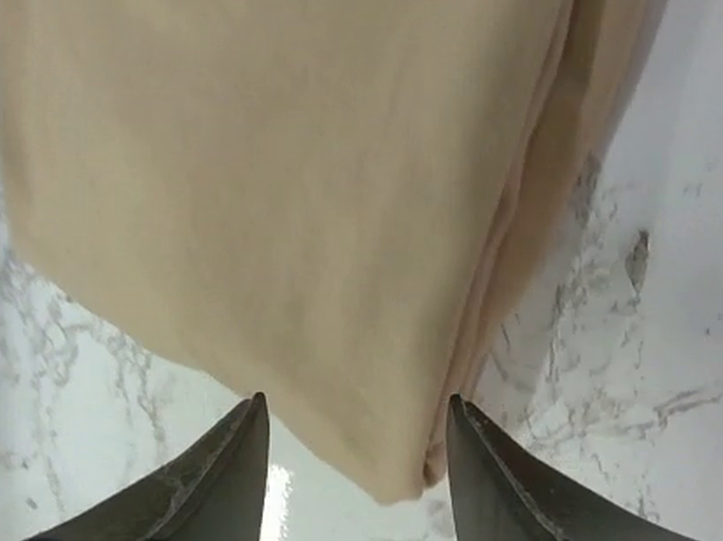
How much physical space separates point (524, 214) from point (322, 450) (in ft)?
0.308

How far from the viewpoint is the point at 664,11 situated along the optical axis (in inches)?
6.40

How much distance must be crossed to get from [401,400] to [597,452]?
2.27 inches

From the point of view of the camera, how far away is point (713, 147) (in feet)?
0.525

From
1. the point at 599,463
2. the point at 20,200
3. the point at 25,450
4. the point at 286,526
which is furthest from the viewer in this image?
the point at 25,450

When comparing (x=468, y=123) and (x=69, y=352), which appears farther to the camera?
(x=69, y=352)

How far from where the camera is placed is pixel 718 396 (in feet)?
0.548

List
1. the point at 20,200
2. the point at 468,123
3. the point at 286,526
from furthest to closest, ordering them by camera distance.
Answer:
1. the point at 20,200
2. the point at 286,526
3. the point at 468,123

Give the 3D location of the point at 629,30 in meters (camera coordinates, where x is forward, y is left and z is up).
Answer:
(0.161, -0.062, 0.055)

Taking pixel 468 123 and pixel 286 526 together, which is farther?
pixel 286 526

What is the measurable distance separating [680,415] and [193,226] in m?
0.156

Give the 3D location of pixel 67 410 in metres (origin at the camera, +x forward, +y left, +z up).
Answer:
(0.348, 0.152, -0.072)

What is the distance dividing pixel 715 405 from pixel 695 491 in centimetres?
2.4

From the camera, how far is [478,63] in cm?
16.0

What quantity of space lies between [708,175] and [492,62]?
5.7cm

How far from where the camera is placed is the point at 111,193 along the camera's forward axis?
0.251 meters

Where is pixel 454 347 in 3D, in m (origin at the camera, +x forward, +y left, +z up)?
(0.178, -0.024, -0.020)

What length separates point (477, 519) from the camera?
4.28 inches

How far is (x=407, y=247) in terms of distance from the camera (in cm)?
17.8

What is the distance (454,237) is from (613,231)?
0.043m

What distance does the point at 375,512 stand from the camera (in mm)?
238

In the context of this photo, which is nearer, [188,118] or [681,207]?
[681,207]

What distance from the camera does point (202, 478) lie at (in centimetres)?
9.8
